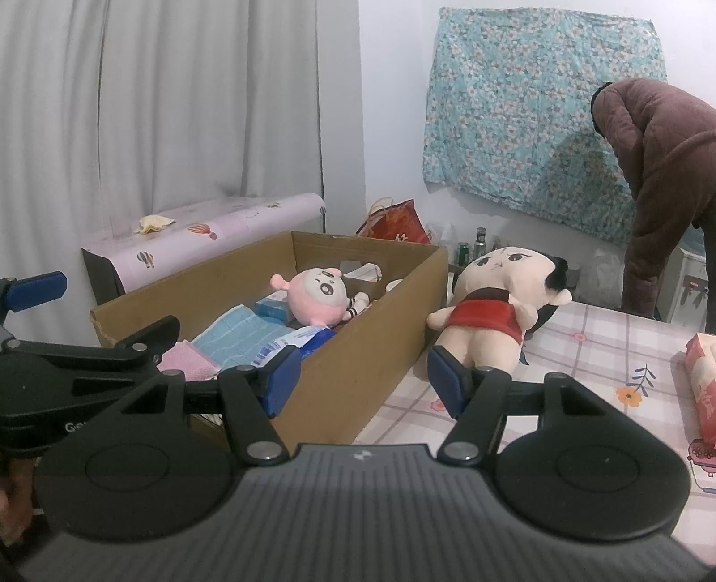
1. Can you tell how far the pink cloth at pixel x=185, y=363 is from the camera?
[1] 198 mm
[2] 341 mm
[2] 341 mm
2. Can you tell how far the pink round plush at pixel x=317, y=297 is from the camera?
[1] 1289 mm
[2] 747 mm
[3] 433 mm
[3] 433 mm
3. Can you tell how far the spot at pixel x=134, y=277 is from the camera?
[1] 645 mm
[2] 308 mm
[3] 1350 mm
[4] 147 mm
[1] 645 mm
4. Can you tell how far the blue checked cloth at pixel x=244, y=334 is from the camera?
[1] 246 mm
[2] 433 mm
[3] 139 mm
[2] 433 mm
